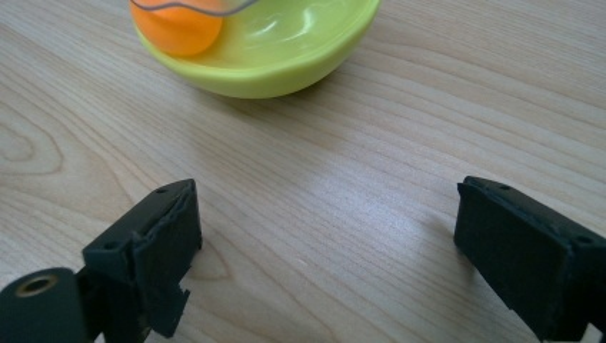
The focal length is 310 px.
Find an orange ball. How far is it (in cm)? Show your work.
Pixel: (182, 32)
Endpoints: (136, 25), (216, 36)
Apparent size = √((216 − 136)² + (36 − 25)²) = 81 px
True size ≈ 2.3 cm
Distance = focal length × true size / apparent size = 310 × 2.3 / 81 = 8.8 cm
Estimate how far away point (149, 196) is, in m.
0.075
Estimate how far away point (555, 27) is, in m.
0.150
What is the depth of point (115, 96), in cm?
13.0
